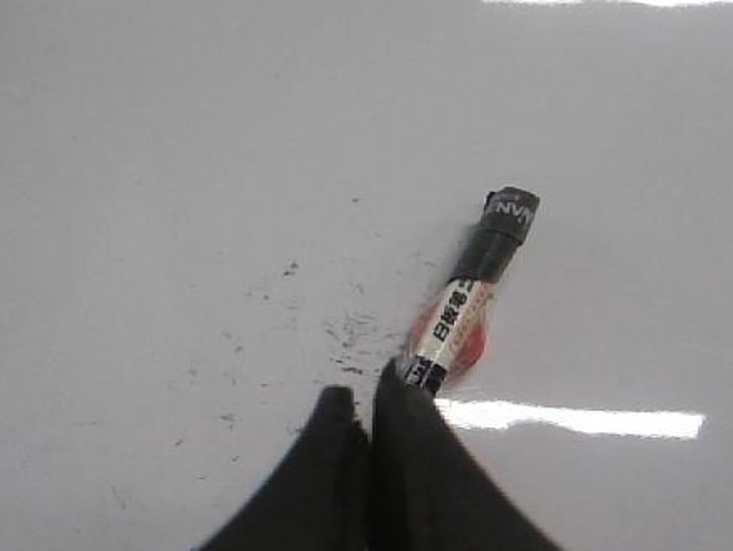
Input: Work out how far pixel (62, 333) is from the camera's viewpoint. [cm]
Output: 35 cm
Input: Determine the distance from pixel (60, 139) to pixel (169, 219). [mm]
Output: 62 mm
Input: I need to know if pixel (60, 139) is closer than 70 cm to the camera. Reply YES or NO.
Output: YES
